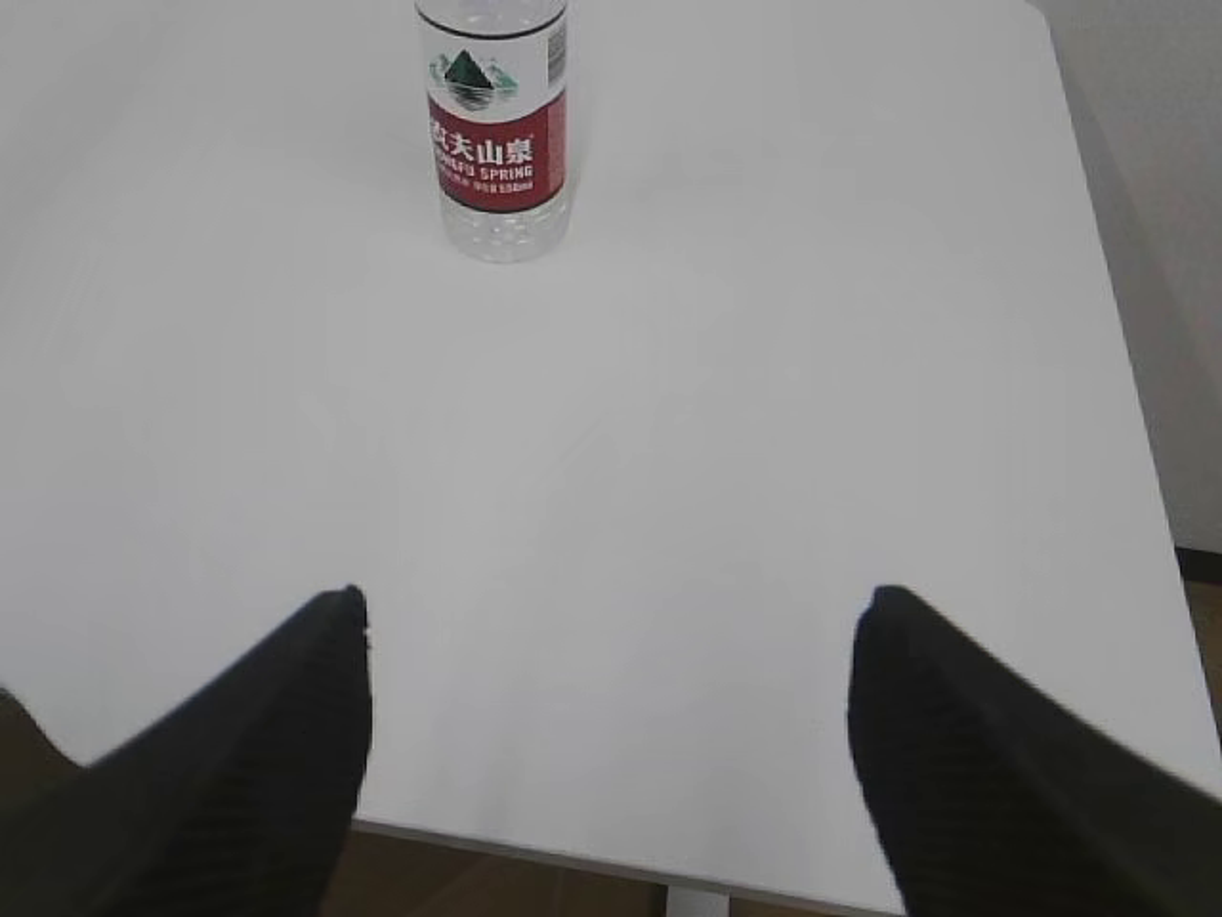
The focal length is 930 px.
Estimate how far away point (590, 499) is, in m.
0.380
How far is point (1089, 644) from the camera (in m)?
0.350
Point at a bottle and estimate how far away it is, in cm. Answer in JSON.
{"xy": [493, 52], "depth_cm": 37.1}
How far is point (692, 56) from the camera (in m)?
0.569
